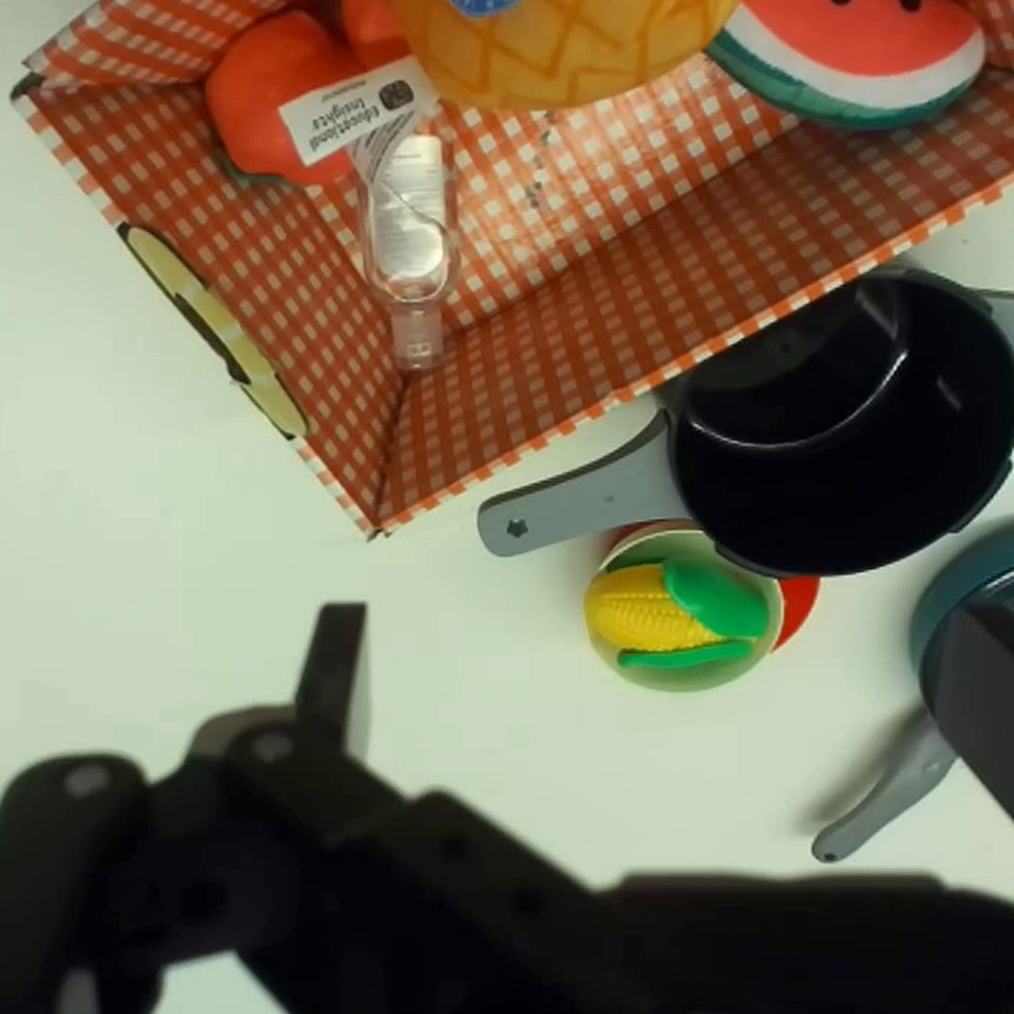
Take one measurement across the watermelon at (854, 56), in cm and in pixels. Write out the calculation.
Actual size ≈ 7.8 cm
Edges: (710, 56), (984, 56)
Size in pixels = 984 − 710 = 274 px
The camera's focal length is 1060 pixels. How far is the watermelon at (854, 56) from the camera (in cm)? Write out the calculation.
Distance from the camera = focal length × actual size ÷ size in pixels = 1060 × 7.8 ÷ 274 = 30.2 cm
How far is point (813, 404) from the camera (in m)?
0.435
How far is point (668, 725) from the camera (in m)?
0.531
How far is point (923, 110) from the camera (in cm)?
32.2
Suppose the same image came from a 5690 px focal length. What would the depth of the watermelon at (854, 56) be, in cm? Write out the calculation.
Distance from the camera = focal length × actual size ÷ size in pixels = 5690 × 7.8 ÷ 274 = 162.0 cm
